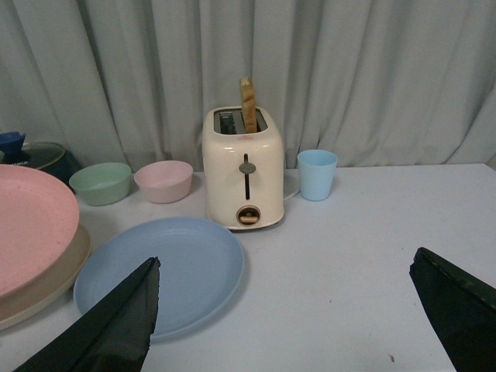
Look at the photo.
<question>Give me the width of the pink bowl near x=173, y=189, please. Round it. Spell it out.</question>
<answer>eleven centimetres</answer>
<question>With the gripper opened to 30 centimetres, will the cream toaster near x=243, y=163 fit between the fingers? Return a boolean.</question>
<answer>true</answer>
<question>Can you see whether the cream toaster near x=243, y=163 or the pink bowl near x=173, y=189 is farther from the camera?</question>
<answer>the pink bowl</answer>
